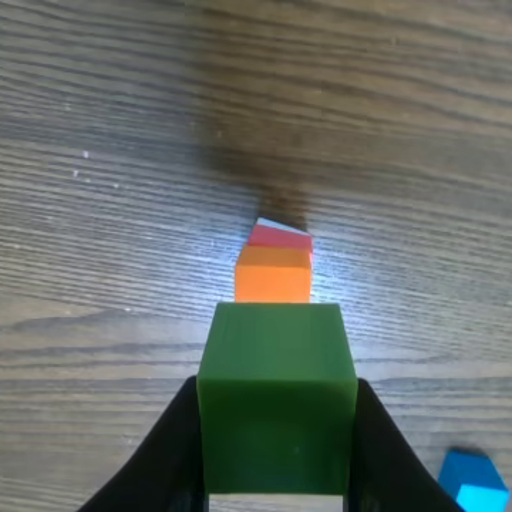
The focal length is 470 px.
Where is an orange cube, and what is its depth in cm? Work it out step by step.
Position in the image: (272, 278)
Edges: (235, 274), (310, 274)
Span in pixels = 310 - 235 = 75 px
True span ≈ 2.7 cm
Depth = focal length * true span / span in pixels = 470 * 2.7 / 75 = 16.9 cm
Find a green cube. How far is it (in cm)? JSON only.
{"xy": [276, 391], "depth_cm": 7.7}
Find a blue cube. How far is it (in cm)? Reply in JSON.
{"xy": [471, 480], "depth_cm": 24.2}
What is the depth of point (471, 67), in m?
0.21
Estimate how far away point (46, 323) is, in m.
0.25
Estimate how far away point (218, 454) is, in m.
0.08
